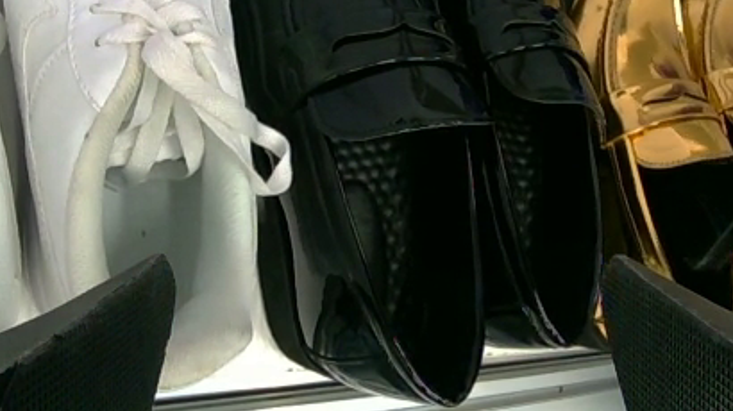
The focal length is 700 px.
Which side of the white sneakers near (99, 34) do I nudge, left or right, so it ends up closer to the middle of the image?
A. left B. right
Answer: A.
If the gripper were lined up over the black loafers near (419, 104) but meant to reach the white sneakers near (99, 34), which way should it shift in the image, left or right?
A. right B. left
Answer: B.
